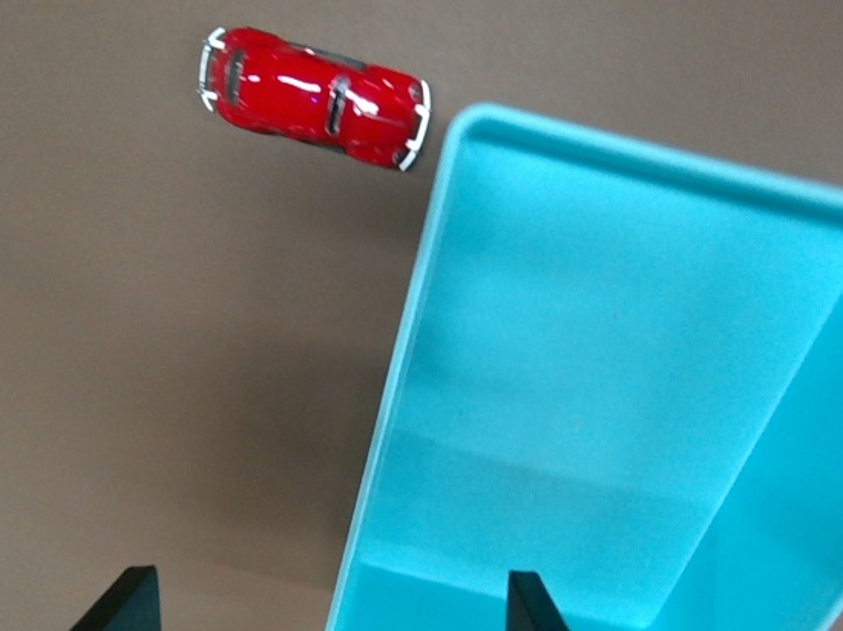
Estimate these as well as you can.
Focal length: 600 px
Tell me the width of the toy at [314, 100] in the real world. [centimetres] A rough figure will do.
4 centimetres wide.
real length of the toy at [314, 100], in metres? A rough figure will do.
0.12 metres, roughly.
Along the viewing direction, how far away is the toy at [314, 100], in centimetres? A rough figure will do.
About 28 centimetres from the camera.
